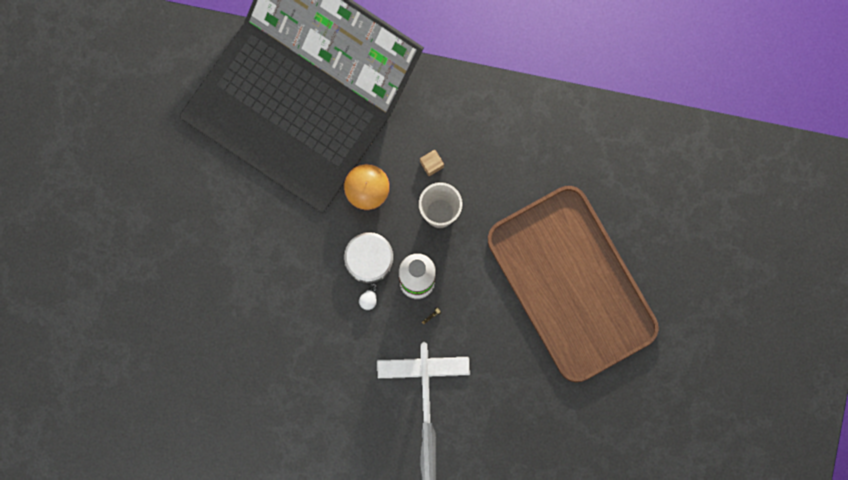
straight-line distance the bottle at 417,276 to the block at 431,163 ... 26 cm
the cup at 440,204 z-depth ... 457 cm
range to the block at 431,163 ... 455 cm
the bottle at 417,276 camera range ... 438 cm
